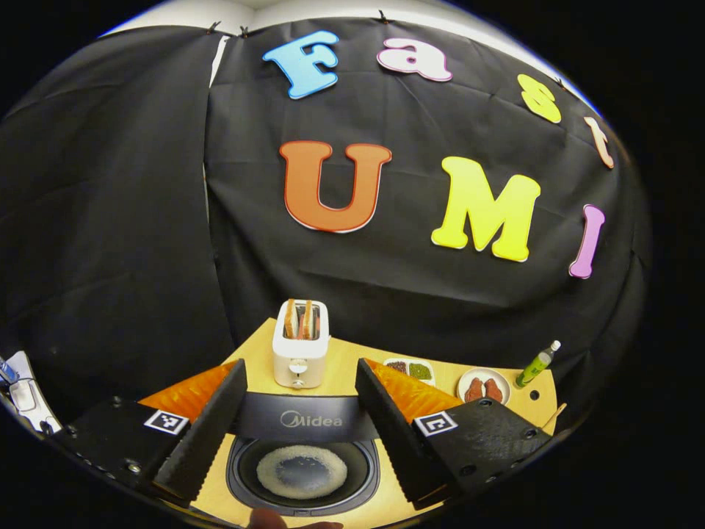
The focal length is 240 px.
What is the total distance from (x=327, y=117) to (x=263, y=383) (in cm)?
79.2

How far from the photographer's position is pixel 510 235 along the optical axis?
1.838ft

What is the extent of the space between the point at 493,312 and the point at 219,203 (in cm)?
96.3

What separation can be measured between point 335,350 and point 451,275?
1.329 ft

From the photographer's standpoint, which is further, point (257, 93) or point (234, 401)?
point (257, 93)

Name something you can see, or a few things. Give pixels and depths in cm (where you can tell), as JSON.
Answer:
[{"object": "divided dish", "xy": [409, 369]}, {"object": "toaster", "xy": [299, 352], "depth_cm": 39.9}, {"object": "rice cooker", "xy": [302, 470]}]

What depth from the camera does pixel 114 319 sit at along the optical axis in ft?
1.356

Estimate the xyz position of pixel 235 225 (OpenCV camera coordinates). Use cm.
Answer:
(-37.0, -14.3, 67.3)

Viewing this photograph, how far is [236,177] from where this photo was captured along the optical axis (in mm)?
611

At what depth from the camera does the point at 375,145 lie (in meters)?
0.545

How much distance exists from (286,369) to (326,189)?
51.5cm

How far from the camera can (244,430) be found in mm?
98

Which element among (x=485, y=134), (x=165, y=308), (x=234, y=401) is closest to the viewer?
(x=234, y=401)

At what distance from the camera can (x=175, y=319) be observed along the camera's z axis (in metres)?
0.629

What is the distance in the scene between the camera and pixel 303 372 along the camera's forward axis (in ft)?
1.329

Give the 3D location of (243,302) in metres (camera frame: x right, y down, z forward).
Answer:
(-0.405, 0.164, 0.800)

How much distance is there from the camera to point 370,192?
60.0cm

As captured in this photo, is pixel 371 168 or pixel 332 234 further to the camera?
pixel 332 234
